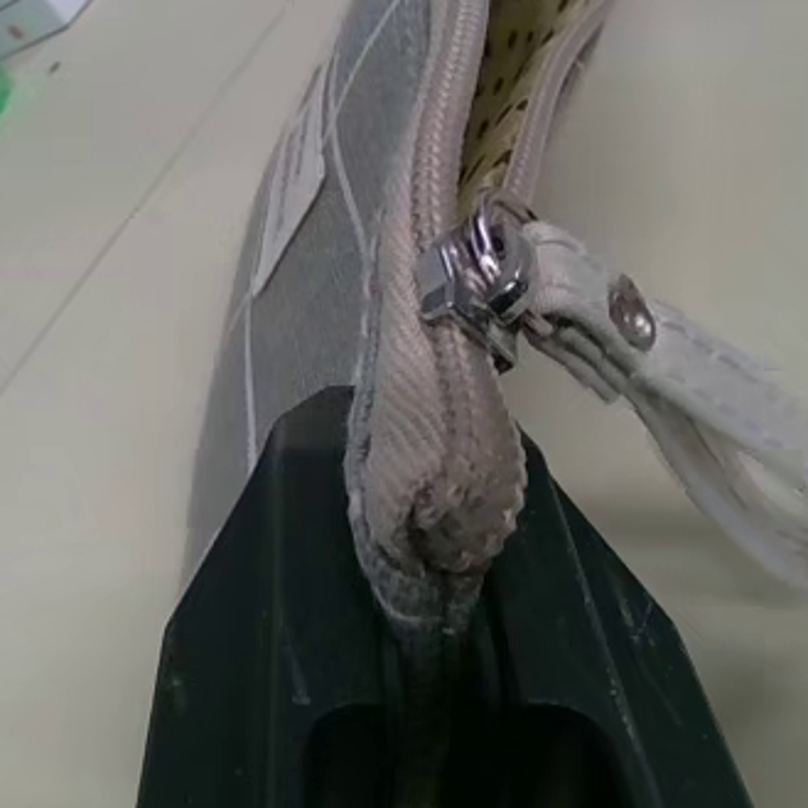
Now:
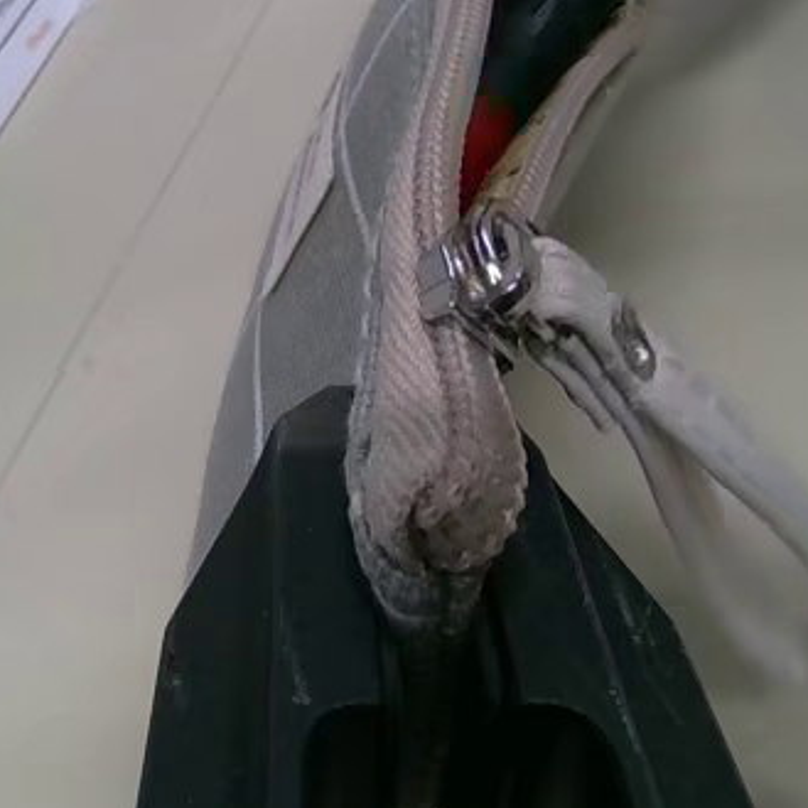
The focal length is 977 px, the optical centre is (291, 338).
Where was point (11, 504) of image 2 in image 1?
[57, 341]
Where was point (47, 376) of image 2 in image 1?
[104, 232]
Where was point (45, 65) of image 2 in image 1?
out of view
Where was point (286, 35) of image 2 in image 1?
out of view
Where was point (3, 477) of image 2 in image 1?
[52, 318]
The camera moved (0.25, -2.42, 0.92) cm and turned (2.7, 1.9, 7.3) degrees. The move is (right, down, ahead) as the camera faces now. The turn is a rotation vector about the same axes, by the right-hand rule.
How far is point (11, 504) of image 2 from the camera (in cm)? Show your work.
Same point in image 1: (57, 341)
Lens distortion: small
Without the rotation = (57, 341) rotated by (-2.7, -1.9, -7.3) degrees = (27, 419)
Parallax in y = 419 - 504 = -85 px
Pixels from centre = 419 - 338 = 81 px
Depth = (focal length * move down - pixels from centre * move ahead) / parallax = (977 * (-2.42) - 81 * 0.92) / (-85) = (-2364.34 - 74.52) / (-85) = -2438.86 / (-85) = 28.7 cm
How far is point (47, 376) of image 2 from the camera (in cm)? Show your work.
Same point in image 1: (104, 232)
Lens distortion: small
Without the rotation = (104, 232) rotated by (-2.7, -1.9, -7.3) degrees = (62, 304)
Parallax in y = 304 - 376 = -72 px
Pixels from centre = 304 - 338 = -34 px
Depth = (focal length * move down - pixels from centre * move ahead) / parallax = (977 * (-2.42) - (-34) * 0.92) / (-72) = (-2364.34 - (-31.28)) / (-72) = -2333.06 / (-72) = 32.4 cm
